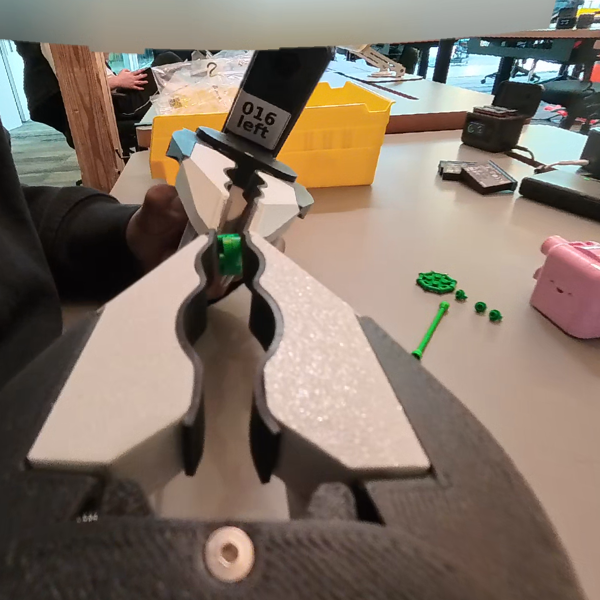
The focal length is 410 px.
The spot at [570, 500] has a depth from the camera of 8.3 inches.
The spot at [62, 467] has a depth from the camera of 2.4 inches.
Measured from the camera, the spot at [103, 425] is 2.6 inches away.
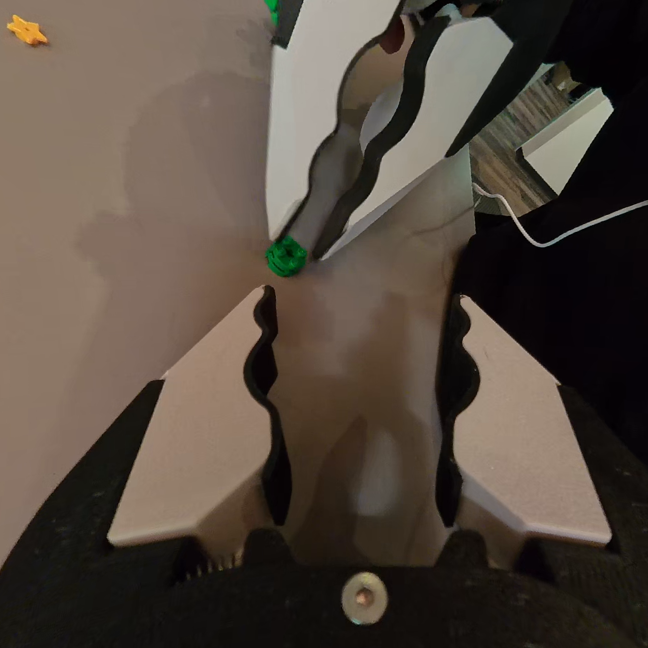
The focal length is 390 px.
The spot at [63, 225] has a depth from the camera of 5.3 inches.
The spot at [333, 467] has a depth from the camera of 6.0 inches.
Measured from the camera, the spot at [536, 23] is 4.8 inches away.
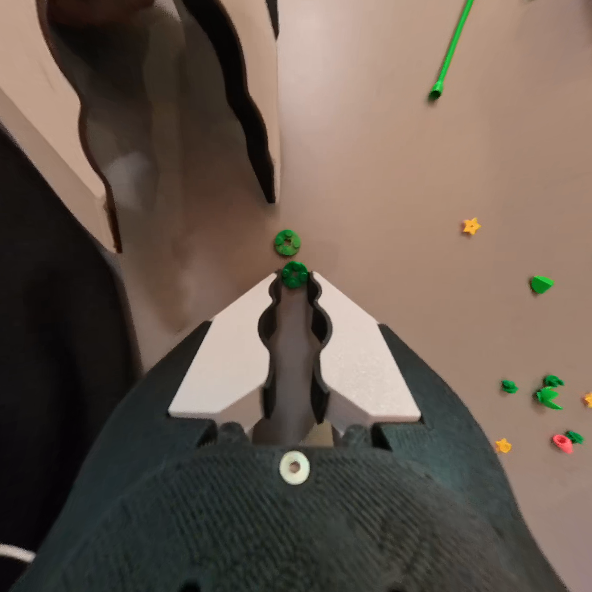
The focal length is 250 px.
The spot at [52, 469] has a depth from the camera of 4.6 inches.
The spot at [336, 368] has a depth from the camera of 3.0 inches.
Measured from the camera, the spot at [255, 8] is 3.7 inches away.
